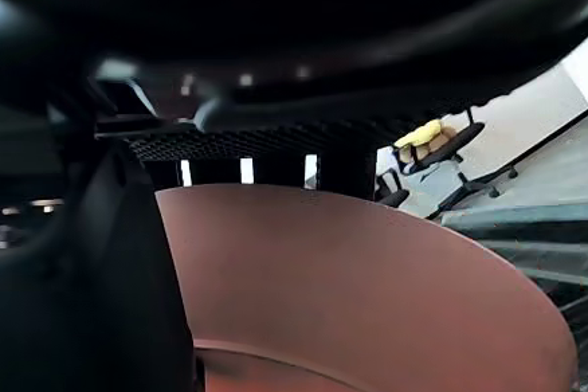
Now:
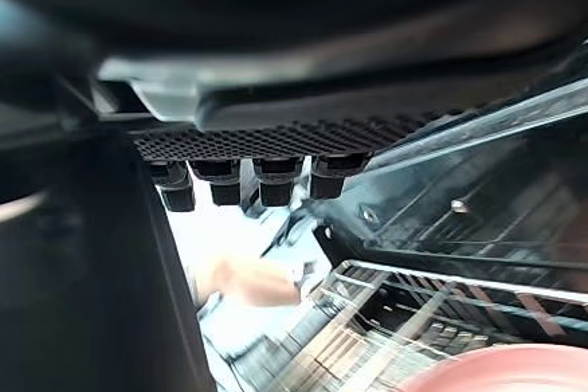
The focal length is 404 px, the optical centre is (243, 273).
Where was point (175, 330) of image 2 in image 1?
on the gripper
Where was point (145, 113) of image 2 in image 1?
on the gripper
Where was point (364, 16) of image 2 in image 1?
on the gripper
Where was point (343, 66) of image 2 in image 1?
on the gripper
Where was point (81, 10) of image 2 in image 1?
on the gripper
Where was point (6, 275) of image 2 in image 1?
on the gripper
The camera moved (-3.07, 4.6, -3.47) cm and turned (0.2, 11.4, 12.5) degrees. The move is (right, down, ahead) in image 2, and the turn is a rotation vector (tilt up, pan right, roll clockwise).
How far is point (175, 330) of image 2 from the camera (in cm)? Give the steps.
In image 1: it moves with the camera, so can't triangulate
Estimated depth ≈ 6.6 cm
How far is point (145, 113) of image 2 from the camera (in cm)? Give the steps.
In image 1: it moves with the camera, so can't triangulate
Estimated depth ≈ 6.2 cm
